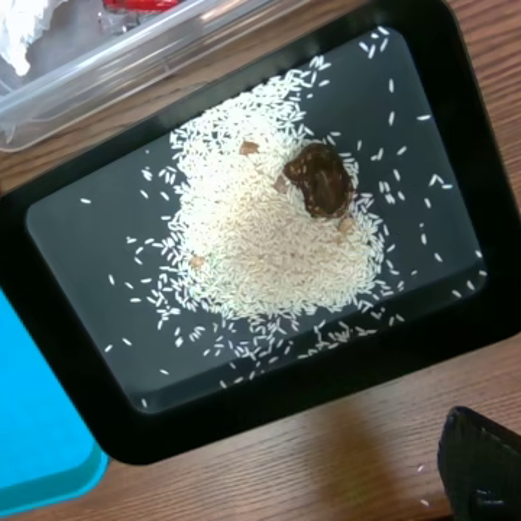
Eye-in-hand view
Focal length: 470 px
Question: gripper to the black tray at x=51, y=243: go left or go right?
Answer: Left.

